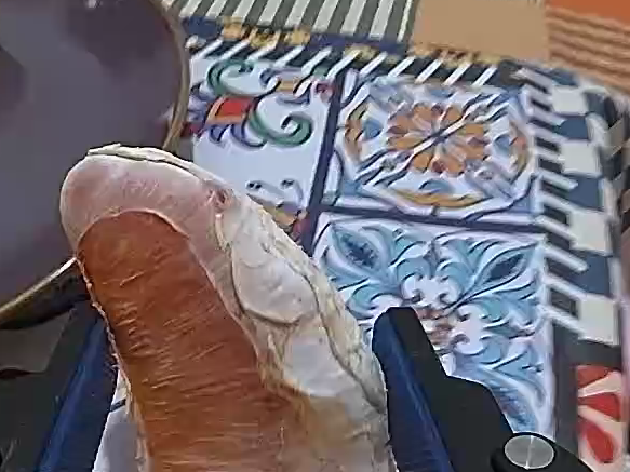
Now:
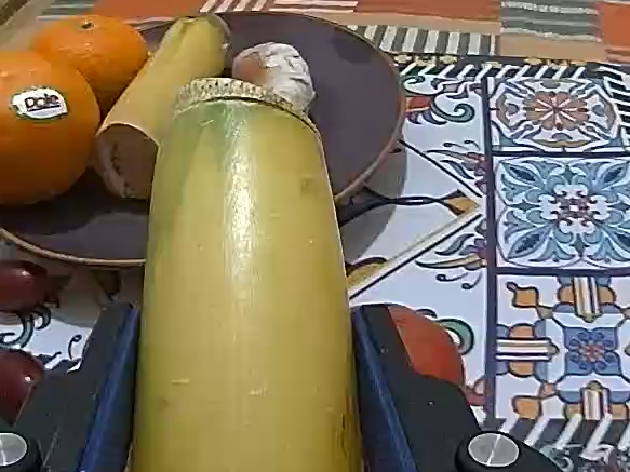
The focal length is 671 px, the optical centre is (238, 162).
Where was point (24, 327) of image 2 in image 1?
out of view
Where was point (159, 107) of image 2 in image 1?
out of view
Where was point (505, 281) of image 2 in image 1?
hidden
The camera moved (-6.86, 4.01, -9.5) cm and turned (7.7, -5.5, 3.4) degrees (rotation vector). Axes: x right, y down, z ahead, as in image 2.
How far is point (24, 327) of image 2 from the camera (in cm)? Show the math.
In image 1: out of view, so can't triangulate
Estimated depth ~ 24.1 cm
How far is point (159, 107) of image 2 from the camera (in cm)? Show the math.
In image 1: out of view, so can't triangulate
Estimated depth ~ 27.0 cm
